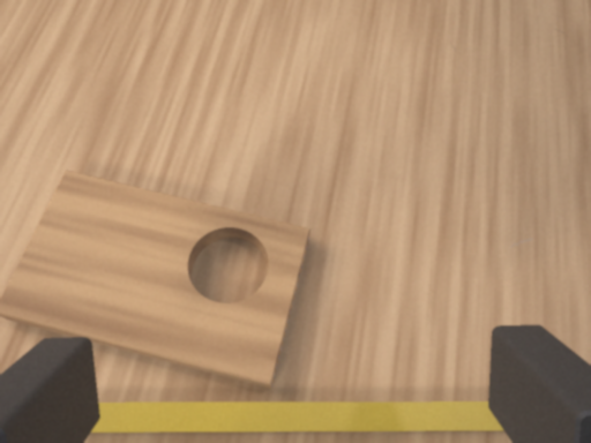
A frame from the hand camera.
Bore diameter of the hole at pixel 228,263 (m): 0.026 m
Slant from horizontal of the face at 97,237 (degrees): 0 degrees
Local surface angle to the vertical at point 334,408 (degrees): 90 degrees
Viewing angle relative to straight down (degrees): 25 degrees
